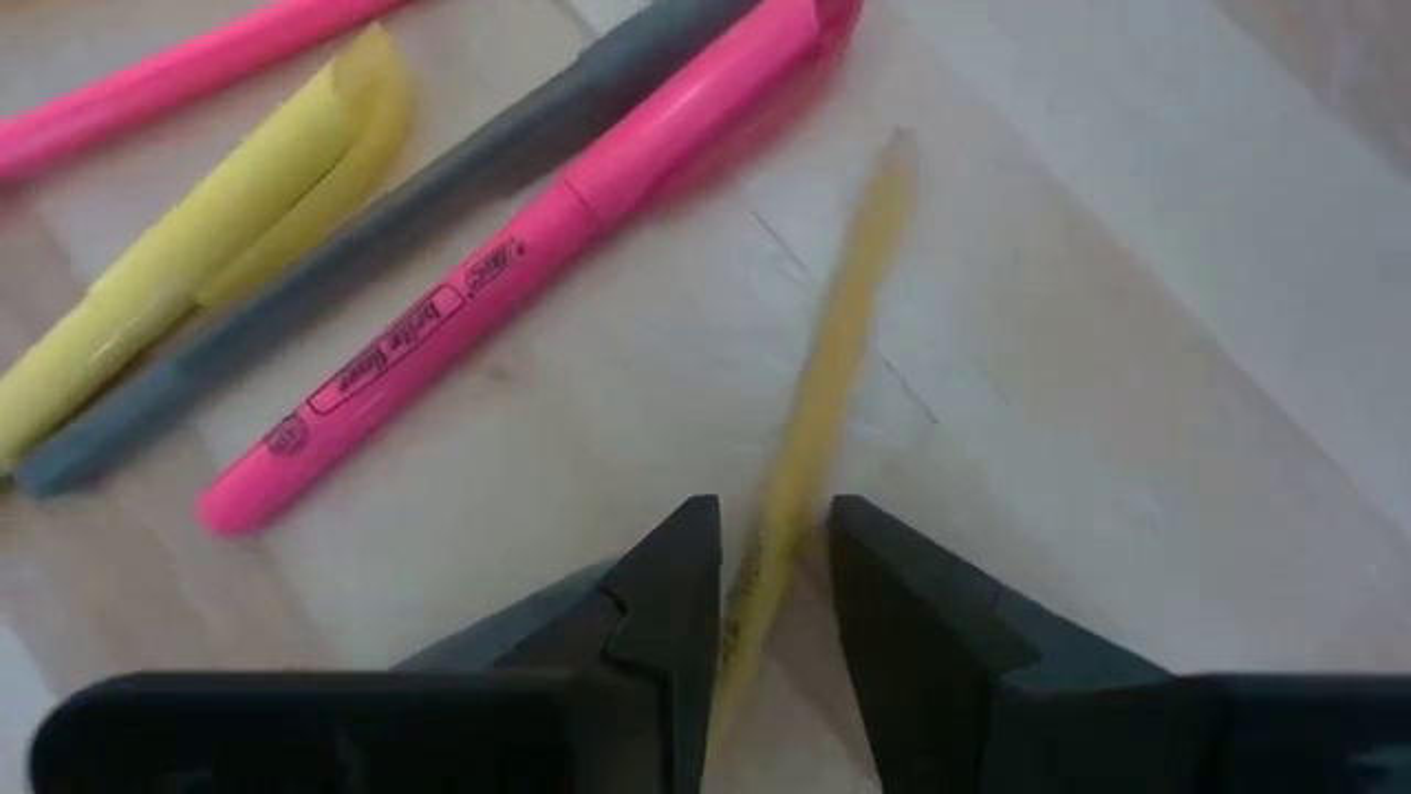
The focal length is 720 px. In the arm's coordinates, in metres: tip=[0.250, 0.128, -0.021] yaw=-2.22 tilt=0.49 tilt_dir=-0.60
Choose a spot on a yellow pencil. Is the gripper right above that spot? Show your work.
Yellow pencil: at (821, 420)
Spot straight below the gripper: (776, 524)
Gap right in the image ≈ 0.007 m
Gap up in the image ≈ 0.015 m
Image right, in the arm's axes = (cos(yaw), sin(yaw)) = (cos(-2.22), sin(-2.22)) = (-0.605, -0.797)
Image up, in the arm's axes = (-sin(yaw), cos(yaw)) = (0.797, -0.605)
Move = gap right × image right + gap up × image up = 0.007 × (-0.605, -0.797) + 0.015 × (0.797, -0.605) = (0.008, -0.015) m
Goal = tip + move = (0.250, 0.128) + (0.008, -0.015) = (0.258, 0.113) m
Distance to move = √(0.008² + (-0.015)²) = 0.017 m
Lined up (within 0.02 m)? 0.017 < 0.02, so yes
